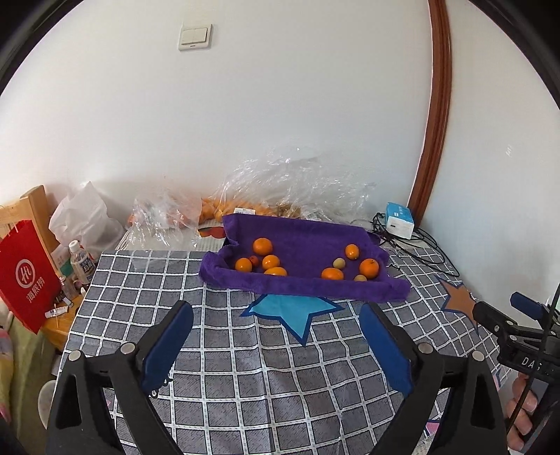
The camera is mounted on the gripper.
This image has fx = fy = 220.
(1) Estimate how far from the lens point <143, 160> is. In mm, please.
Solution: 514 millimeters
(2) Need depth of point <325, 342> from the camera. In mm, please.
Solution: 292 millimeters
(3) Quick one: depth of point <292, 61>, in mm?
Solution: 430 millimeters
